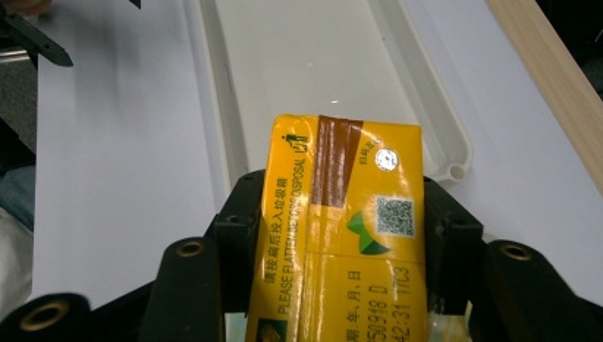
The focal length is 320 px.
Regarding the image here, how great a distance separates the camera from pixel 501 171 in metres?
0.31

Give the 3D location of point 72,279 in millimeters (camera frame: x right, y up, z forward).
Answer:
(-183, -87, 253)

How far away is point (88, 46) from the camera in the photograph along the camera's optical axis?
0.33 metres

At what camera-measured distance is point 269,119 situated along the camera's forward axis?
0.31 m

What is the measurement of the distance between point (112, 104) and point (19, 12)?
116 millimetres

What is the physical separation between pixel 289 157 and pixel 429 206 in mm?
38

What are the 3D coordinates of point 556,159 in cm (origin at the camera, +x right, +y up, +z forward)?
(25.4, 1.2, 31.5)

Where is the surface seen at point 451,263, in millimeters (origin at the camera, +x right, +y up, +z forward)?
(34, -21, 73)

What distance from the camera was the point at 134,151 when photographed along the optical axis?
294 mm

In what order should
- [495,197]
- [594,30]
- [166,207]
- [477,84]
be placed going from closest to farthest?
[166,207]
[495,197]
[477,84]
[594,30]

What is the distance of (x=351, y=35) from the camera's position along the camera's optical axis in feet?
1.17

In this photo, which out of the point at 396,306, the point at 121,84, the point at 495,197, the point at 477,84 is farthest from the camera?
the point at 477,84

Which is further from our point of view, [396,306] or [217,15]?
[217,15]

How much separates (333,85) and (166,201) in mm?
197

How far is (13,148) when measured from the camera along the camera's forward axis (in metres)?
0.52

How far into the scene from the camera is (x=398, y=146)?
87mm

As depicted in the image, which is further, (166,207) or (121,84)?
(121,84)

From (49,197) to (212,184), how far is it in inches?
5.50

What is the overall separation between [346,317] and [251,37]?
0.34 meters

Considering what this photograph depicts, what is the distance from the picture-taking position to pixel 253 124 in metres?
0.31

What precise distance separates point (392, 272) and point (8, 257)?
40.0 cm

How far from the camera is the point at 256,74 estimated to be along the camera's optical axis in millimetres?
331
